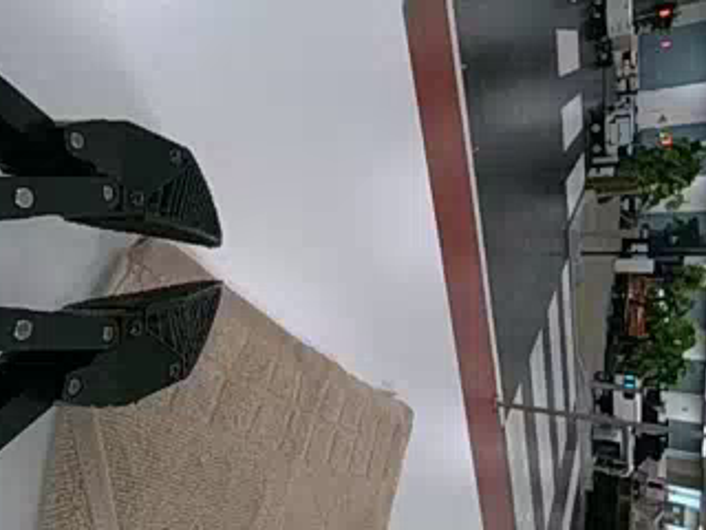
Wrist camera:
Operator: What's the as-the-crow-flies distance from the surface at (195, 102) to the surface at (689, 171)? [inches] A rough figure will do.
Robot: 384 in
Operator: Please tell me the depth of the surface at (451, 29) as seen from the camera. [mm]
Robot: 2785 mm
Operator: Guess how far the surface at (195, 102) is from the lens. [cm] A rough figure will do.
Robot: 27 cm
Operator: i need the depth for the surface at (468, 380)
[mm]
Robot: 3098 mm
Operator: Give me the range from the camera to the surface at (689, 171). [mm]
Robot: 7861 mm
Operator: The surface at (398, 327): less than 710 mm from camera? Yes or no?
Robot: yes
